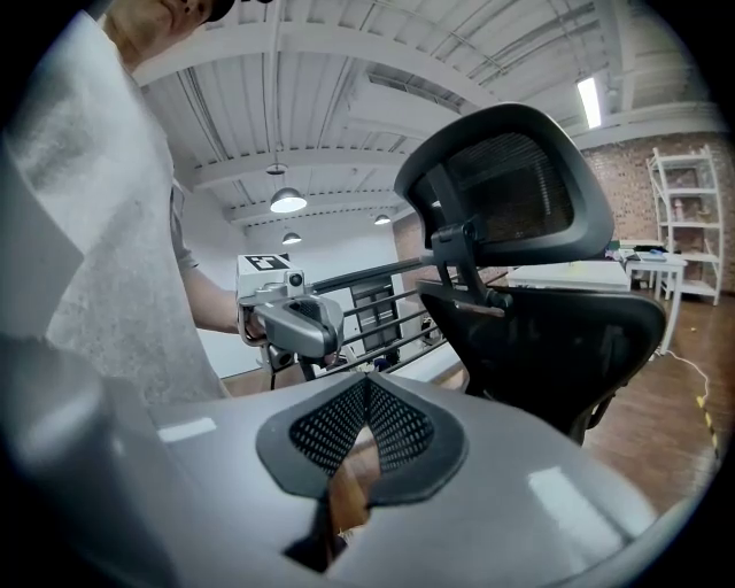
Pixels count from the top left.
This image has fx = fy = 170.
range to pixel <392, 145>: 8.3 ft
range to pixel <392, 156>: 9.1 ft
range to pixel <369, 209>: 21.1 ft
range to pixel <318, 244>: 19.1 ft
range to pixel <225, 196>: 8.9 ft
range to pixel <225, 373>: 11.2 ft
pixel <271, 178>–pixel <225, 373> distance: 15.4 ft
